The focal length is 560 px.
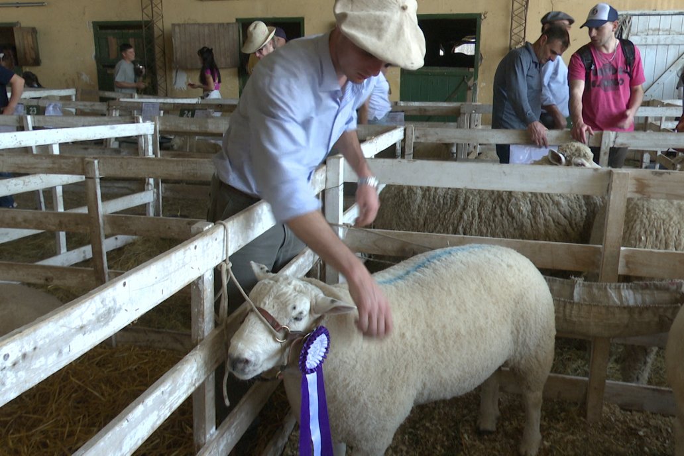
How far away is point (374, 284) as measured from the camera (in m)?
1.50

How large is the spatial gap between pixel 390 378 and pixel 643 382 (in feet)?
6.03

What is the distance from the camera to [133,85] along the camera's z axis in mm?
11109

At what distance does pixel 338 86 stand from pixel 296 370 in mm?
928

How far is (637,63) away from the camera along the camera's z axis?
441 cm

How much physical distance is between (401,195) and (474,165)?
60.7 inches

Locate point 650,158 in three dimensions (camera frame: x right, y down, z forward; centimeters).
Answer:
(452, -101, 814)

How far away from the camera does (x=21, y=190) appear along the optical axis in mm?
4164

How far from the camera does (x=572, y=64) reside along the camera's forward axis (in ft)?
14.5

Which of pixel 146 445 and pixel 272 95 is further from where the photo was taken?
pixel 146 445

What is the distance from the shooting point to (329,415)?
6.31 feet

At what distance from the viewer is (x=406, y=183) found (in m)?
2.71

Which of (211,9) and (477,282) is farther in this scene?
(211,9)

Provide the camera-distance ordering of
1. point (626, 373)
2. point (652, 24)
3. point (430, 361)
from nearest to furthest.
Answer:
point (430, 361) → point (626, 373) → point (652, 24)

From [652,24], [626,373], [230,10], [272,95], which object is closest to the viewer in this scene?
[272,95]

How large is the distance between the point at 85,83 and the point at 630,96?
45.2 feet

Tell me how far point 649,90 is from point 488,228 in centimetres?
972

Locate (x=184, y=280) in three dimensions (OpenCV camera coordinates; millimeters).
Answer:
(-418, 138, 1478)

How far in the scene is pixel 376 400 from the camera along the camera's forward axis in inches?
74.6

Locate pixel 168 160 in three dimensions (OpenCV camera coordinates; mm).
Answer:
(-929, -360, 2979)

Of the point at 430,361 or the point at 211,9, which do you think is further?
the point at 211,9

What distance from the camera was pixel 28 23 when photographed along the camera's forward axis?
14.6 m

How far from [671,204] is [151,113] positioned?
5.92 m
